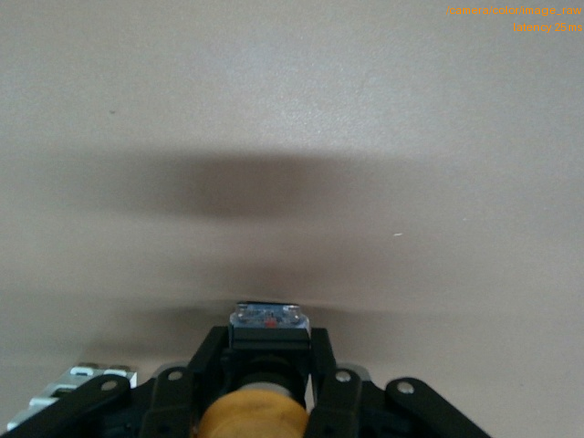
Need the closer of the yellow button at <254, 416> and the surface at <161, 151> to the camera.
The yellow button at <254, 416>
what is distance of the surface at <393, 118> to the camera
About 17 centimetres
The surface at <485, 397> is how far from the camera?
About 20 centimetres
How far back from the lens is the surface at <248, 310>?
About 17 centimetres
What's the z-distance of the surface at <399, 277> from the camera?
About 18 centimetres
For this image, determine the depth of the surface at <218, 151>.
About 17 centimetres
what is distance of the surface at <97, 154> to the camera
About 17 centimetres
